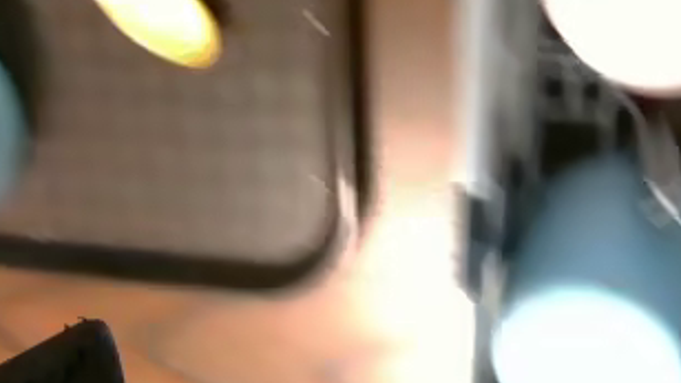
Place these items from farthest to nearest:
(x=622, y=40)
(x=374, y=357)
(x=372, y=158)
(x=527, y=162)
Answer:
(x=374, y=357)
(x=372, y=158)
(x=527, y=162)
(x=622, y=40)

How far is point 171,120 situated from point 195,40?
0.045m

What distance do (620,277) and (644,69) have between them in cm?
6.1

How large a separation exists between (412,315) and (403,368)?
2.9cm

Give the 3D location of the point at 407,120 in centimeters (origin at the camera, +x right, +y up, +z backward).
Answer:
(2.9, 3.0, -30.2)

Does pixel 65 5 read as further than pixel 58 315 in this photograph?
No

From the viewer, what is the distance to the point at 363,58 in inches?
11.75

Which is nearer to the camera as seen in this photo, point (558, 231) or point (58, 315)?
point (558, 231)

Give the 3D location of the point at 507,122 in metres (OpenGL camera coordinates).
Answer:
(0.051, 0.021, -0.215)

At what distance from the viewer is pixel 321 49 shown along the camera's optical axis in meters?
0.300

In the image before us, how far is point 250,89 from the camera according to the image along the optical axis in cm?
31.9

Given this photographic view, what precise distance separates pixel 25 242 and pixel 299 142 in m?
0.163

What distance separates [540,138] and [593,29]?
10.7 centimetres

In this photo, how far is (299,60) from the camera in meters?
0.306

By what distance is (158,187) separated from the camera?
354mm

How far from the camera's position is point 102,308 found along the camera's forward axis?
1.300ft

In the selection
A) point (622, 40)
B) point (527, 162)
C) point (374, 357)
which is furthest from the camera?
point (374, 357)

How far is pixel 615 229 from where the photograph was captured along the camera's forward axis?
0.213 m

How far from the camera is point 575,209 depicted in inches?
9.09

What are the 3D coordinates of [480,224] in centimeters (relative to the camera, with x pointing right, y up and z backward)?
(4.3, -1.0, -21.3)

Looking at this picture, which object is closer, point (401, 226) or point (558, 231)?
point (558, 231)

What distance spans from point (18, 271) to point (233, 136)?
0.151 meters

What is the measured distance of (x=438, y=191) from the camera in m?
0.309
